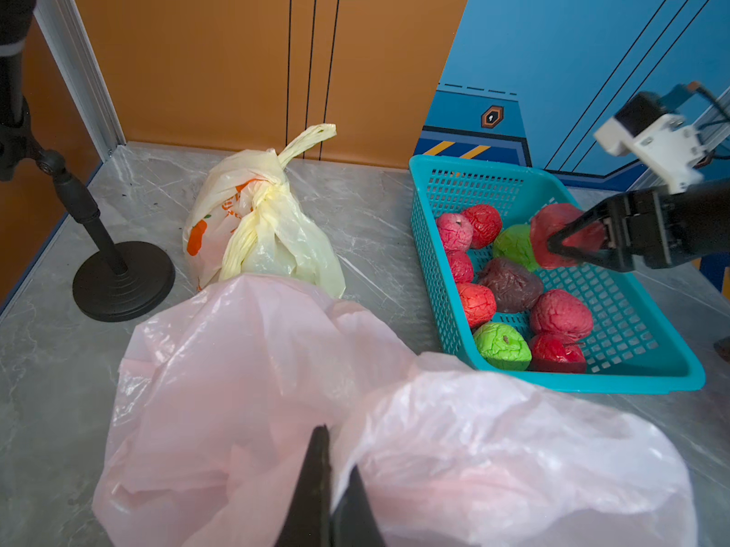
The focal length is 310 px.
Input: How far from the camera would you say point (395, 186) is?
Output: Around 62.2 centimeters
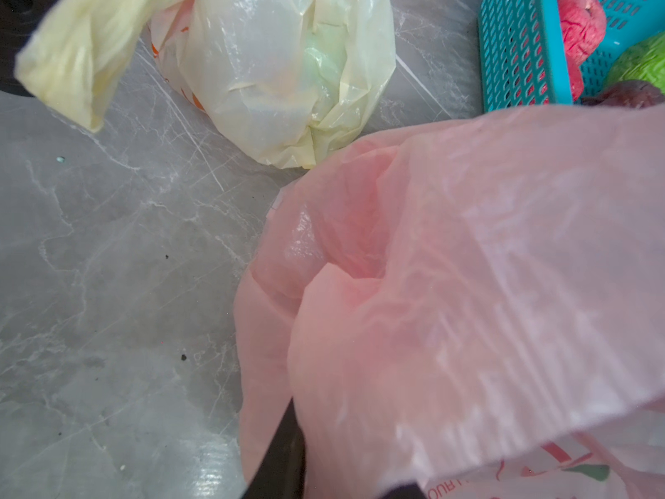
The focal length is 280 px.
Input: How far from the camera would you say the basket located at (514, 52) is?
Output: Around 23.7 centimeters
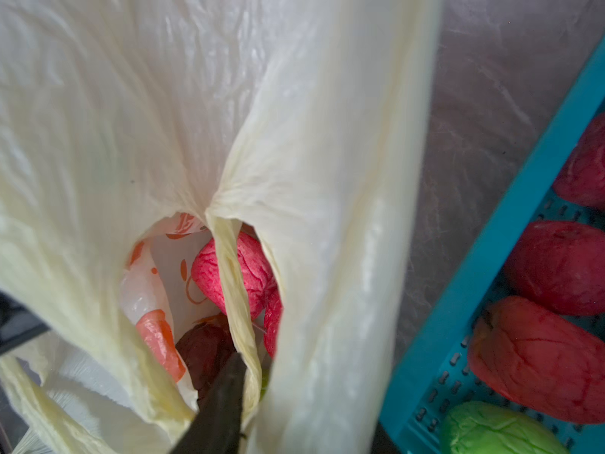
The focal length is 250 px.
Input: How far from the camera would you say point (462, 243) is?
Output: Around 22.4 centimeters
